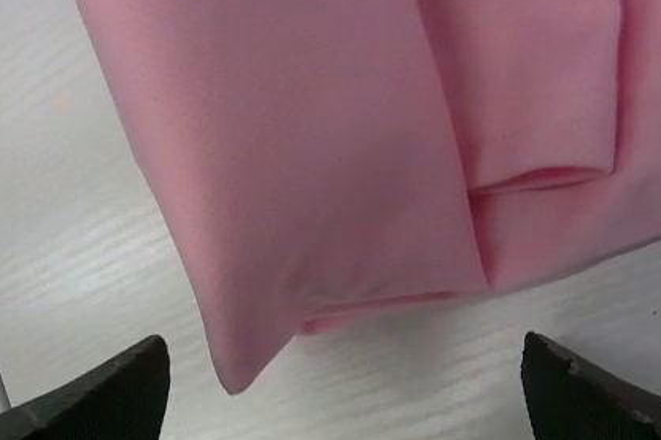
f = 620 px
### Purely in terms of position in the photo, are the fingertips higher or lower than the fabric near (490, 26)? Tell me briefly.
In the photo, the fingertips appear lower than the fabric near (490, 26).

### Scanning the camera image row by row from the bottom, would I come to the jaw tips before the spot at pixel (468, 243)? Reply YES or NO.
YES.

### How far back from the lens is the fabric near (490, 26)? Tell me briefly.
Somewhere near 14.8 cm.

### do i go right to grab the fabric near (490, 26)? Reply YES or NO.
YES

